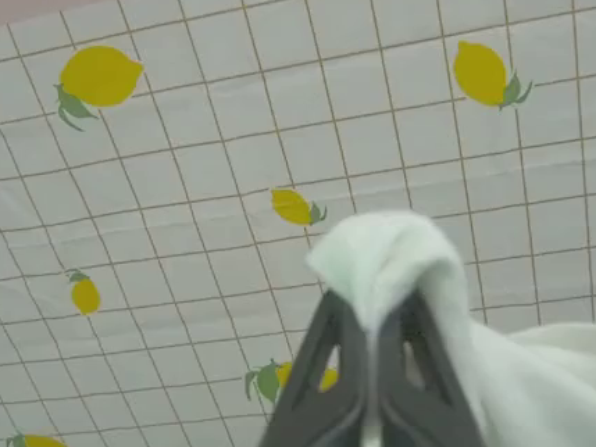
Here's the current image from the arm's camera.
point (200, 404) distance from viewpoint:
739 mm
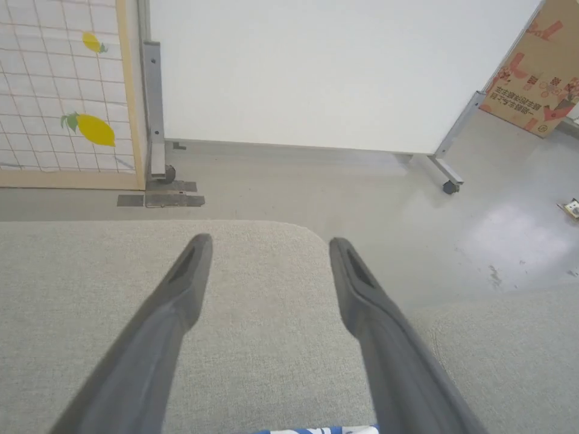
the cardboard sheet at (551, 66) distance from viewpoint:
1697 mm
